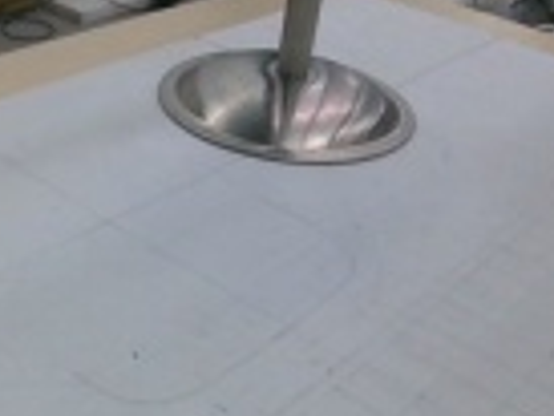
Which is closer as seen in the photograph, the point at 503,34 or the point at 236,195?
the point at 236,195

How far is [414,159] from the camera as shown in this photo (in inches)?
19.27

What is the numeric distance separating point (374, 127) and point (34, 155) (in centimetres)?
19.0

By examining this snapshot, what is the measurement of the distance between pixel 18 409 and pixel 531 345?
7.94 inches

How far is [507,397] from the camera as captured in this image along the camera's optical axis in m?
0.328

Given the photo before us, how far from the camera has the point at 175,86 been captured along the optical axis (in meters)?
0.518

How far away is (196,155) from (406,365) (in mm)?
178

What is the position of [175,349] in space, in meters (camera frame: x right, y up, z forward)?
(-0.038, -0.053, 0.324)

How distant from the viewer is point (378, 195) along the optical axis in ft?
1.466

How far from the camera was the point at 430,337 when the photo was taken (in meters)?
0.352

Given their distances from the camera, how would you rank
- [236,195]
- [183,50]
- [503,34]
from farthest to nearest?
[503,34] > [183,50] > [236,195]

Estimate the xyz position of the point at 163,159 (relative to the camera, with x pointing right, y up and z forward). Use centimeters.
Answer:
(-5.9, 2.5, 44.9)

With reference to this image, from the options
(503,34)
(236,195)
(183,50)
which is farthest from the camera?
(503,34)

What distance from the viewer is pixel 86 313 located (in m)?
0.333

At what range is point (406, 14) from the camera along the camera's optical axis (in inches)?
28.47

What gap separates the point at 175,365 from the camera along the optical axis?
12.40 inches

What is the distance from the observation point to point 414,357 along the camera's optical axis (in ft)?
1.116

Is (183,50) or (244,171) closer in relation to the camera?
(244,171)

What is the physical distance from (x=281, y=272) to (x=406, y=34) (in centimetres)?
35.1

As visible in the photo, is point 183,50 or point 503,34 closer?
point 183,50

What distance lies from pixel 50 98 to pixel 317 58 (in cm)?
17.0

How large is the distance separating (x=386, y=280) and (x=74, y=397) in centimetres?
15.0

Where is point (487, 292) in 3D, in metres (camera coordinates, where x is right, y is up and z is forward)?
(0.090, -0.037, 0.386)
